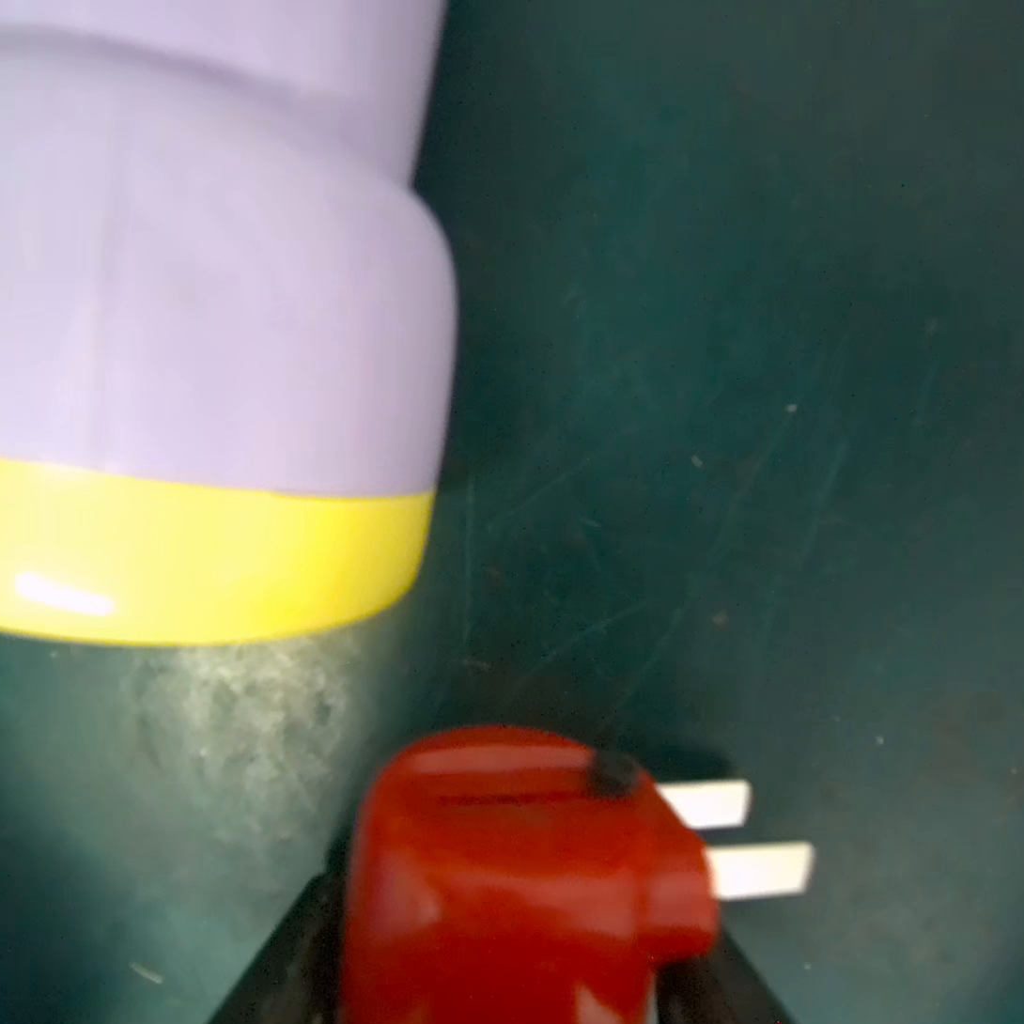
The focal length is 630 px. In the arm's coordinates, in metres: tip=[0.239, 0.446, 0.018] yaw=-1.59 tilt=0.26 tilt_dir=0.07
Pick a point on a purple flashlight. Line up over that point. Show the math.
Purple flashlight: pixel (130, 294)
Where the gripper would land: (490, 912)
Gap right in the image ~ -0.023 m
Gap up in the image ~ 0.076 m
Image right, in the arm's axes = (cos(yaw), sin(yaw)) = (cos(-1.59), sin(-1.59)) = (-0.019, -1.000)
Image up, in the arm's axes = (-sin(yaw), cos(yaw)) = (1.000, -0.019)
Move = gap right * image right + gap up * image up = -0.023 * (-0.019, -1.000) + 0.076 * (1.000, -0.019) = (0.076, 0.022) m
Target = tip + move = (0.239, 0.446) + (0.076, 0.022) = (0.315, 0.468) m
Length of the move = sqrt(0.076**2 + 0.022**2) = 0.079 m
Lined up to begin with (within 0.02 m)? 0.079 >= 0.02, so no
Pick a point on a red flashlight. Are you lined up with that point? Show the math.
Red flashlight: pixel (501, 927)
Where the gripper would land: (490, 912)
Gap right in the image ~ 0.002 m
Gap up in the image ~ 0.020 m, after correcting for the viewing angle (in raw pixels, the point is below the landing spot)
Image right, in the arm's axes = (cos(yaw), sin(yaw)) = (cos(-1.59), sin(-1.59)) = (-0.019, -1.000)
Image up, in the arm's axes = (-sin(yaw), cos(yaw)) = (1.000, -0.019)
Move = gap right * image right + gap up * image up = 0.002 * (-0.019, -1.000) + 0.020 * (1.000, -0.019) = (0.020, -0.002) m
Target = tip + move = (0.239, 0.446) + (0.020, -0.002) = (0.259, 0.444) m
Length of the move = sqrt(0.020**2 + (-0.002)**2) = 0.02010 m
Lined up (within 0.02 m)? 0.02010 >= 0.02, so no
